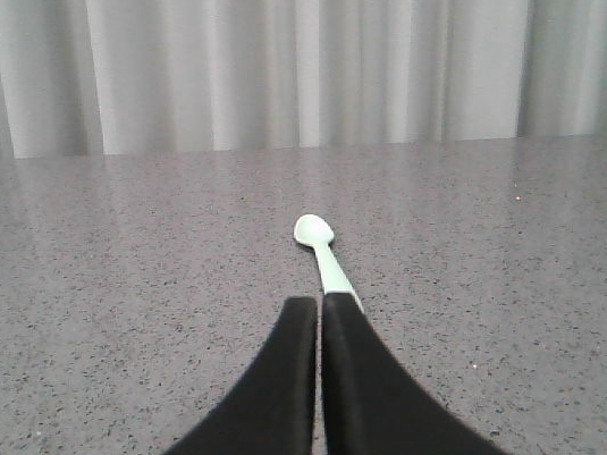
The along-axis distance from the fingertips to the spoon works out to 31.9 centimetres.
